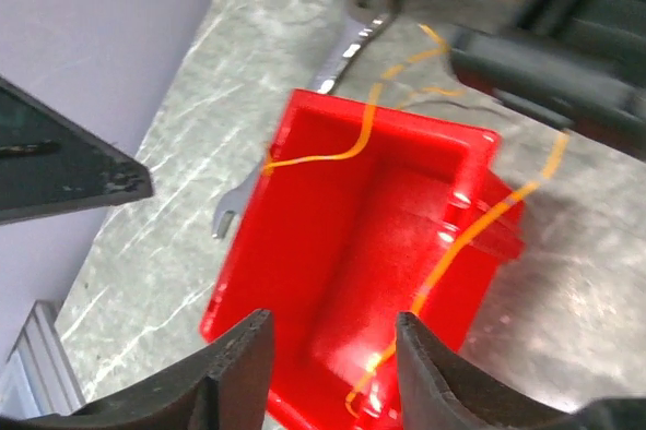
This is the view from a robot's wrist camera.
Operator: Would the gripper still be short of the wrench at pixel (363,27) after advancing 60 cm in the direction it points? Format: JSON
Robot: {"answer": false}
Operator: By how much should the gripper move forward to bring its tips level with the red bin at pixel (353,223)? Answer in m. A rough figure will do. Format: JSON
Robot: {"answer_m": 0.13}
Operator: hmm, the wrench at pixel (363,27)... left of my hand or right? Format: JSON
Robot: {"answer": "right"}
